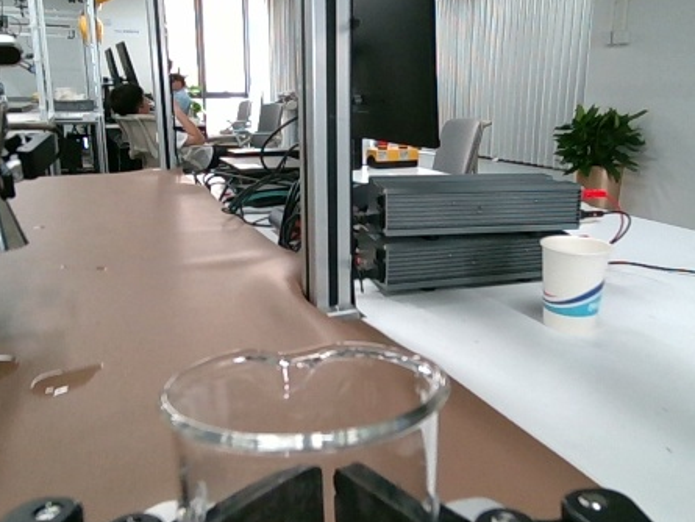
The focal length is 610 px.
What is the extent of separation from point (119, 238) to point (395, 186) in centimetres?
45.3

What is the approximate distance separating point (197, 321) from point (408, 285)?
0.24 meters

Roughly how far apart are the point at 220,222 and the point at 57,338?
1.595ft

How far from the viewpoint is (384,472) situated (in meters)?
0.10

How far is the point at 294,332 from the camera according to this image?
563 millimetres

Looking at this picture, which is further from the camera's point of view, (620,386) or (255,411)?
(620,386)

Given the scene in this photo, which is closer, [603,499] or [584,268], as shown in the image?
[603,499]

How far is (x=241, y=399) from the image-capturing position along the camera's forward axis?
0.13 metres

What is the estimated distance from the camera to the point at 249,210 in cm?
118.2

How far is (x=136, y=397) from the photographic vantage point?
0.45 meters

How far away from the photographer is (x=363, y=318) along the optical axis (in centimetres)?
62.9

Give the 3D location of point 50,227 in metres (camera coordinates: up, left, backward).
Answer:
(0.055, 0.482, -0.999)

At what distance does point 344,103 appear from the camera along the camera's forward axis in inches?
21.88

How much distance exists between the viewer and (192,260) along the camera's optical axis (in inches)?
31.50

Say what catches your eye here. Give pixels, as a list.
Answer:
- glass cup (305,444)

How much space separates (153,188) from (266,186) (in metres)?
0.29

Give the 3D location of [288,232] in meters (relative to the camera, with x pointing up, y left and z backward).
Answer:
(0.043, 0.087, -0.897)

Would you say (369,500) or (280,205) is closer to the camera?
(369,500)
